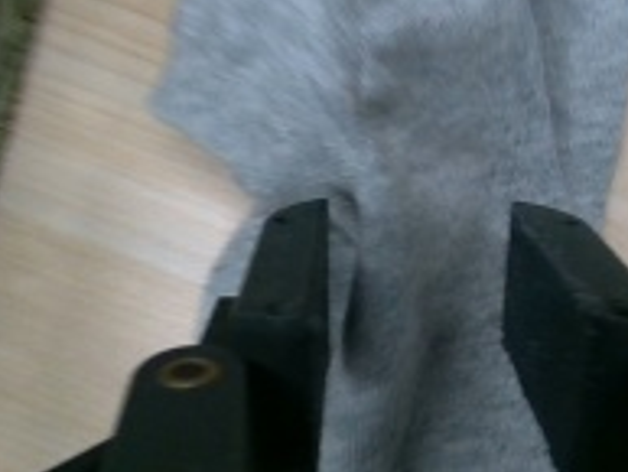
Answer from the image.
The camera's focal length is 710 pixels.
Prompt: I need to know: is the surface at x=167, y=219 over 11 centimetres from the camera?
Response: Yes.

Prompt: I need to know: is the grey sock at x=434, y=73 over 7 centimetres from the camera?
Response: Yes.

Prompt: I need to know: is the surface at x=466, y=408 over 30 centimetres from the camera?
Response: No.

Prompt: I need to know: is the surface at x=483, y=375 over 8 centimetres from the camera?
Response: Yes.

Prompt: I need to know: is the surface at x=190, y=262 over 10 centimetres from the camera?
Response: Yes.

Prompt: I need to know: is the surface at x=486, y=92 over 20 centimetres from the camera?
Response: No.

